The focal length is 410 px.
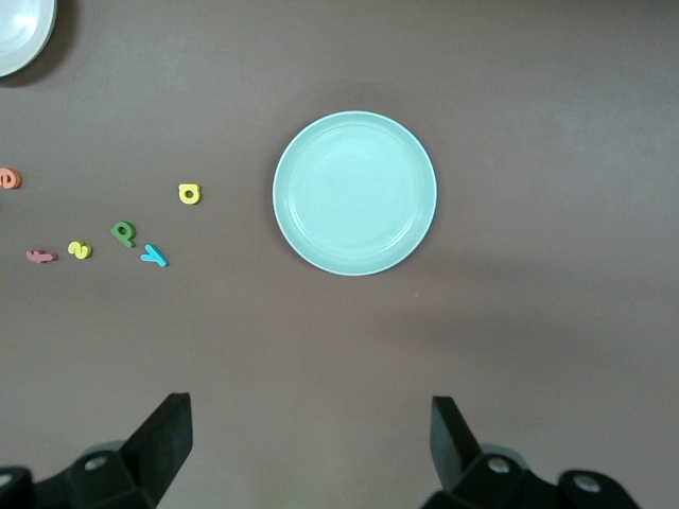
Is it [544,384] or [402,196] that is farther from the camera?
[544,384]

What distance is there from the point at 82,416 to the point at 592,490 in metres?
0.70

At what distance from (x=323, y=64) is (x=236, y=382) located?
44.1cm

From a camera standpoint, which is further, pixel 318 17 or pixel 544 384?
pixel 544 384

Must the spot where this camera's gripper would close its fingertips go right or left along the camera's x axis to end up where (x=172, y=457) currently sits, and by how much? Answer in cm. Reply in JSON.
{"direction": "left", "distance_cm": 4.5}

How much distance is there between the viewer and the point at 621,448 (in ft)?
2.00

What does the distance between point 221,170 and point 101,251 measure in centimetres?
19.8

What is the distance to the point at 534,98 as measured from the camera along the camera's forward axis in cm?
49.4

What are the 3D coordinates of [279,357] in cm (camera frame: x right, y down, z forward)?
(-8.8, 14.3, 57.7)

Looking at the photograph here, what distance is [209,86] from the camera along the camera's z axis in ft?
1.61

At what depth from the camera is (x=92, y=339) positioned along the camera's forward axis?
0.57 m

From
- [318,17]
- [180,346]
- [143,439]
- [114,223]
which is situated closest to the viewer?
[143,439]

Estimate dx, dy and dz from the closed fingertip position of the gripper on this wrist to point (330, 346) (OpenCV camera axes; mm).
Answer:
(-6, 66, 409)

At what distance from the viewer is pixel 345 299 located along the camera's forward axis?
556mm

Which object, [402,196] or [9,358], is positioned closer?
[402,196]

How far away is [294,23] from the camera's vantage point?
18.70 inches

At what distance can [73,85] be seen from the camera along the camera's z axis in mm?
492

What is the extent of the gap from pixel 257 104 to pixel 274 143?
0.164ft

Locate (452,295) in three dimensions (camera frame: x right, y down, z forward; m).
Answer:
(0.149, 0.053, 0.553)

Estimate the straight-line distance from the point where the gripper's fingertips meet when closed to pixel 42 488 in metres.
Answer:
0.09

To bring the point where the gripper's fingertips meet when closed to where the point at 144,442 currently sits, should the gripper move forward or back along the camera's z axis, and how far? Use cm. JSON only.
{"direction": "back", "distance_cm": 4.8}

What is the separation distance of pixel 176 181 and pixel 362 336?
319 mm

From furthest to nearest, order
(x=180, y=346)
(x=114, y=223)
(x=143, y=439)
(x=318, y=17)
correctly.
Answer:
1. (x=180, y=346)
2. (x=114, y=223)
3. (x=318, y=17)
4. (x=143, y=439)

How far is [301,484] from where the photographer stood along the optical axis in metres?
0.63

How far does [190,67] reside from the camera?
1.598 feet

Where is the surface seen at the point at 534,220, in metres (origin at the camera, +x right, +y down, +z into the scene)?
(0.248, -0.047, 0.529)

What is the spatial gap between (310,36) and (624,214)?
17.89 inches
